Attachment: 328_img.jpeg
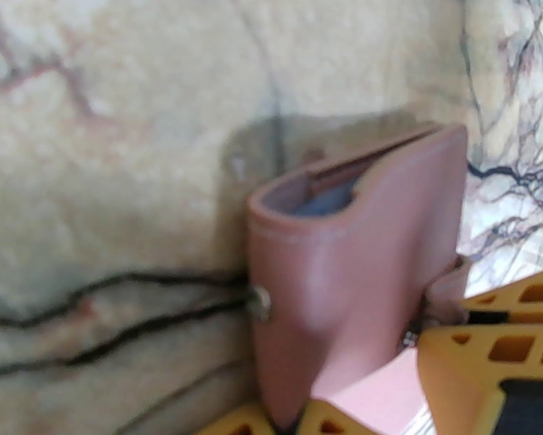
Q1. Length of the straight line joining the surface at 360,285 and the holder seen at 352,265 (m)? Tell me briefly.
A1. Approximately 0.007 meters.

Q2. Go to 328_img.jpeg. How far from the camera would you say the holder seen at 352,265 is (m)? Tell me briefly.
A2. Roughly 0.079 meters from the viewpoint.

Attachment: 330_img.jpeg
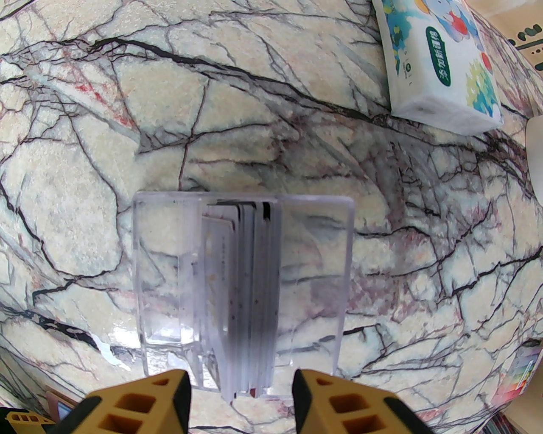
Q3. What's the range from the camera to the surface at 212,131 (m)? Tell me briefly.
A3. 0.174 meters from the camera.

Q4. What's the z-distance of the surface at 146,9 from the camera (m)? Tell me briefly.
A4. Estimated at 0.167 meters.

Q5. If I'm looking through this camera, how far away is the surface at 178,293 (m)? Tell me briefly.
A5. Its depth is about 0.179 meters.

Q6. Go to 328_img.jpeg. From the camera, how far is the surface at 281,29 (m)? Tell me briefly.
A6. The depth is 0.072 meters.

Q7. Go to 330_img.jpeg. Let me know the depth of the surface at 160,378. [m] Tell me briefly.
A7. 0.077 meters from the camera.

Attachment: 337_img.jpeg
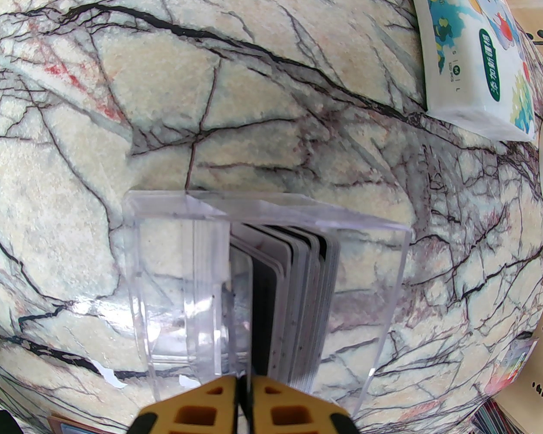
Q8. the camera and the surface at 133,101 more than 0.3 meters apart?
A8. No.

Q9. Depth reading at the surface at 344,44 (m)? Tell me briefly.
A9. 0.143 meters, roughly.

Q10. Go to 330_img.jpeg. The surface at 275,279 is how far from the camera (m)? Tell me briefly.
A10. Close to 0.115 meters.

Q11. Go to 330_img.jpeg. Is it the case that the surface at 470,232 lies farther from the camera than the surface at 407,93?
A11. Yes.

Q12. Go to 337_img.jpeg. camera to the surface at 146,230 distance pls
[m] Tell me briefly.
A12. Around 0.141 meters.

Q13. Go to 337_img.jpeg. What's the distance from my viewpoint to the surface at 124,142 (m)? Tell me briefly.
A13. Looks like 0.130 meters.

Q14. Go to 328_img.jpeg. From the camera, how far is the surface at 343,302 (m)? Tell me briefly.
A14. It's roughly 0.080 meters from the lens.

